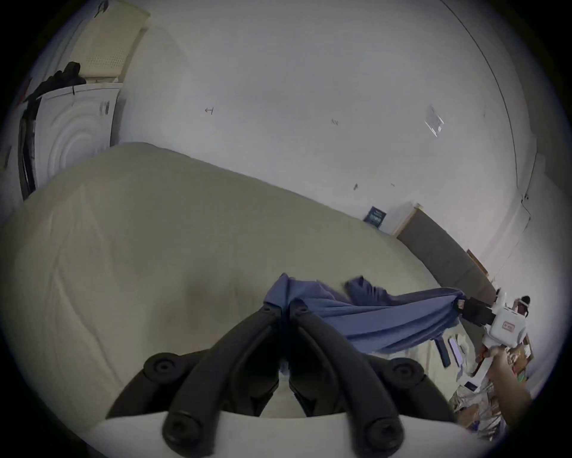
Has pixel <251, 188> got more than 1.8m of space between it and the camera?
no
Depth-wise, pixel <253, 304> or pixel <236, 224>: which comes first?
pixel <253, 304>
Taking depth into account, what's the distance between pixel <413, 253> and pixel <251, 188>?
roughly 1.186m
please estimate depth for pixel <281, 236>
roughly 0.523m
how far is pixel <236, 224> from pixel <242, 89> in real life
roughly 0.725m
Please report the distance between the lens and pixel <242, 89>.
roughly 0.647m
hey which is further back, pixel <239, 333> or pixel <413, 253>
pixel <413, 253>
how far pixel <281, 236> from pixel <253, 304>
roughly 0.262m
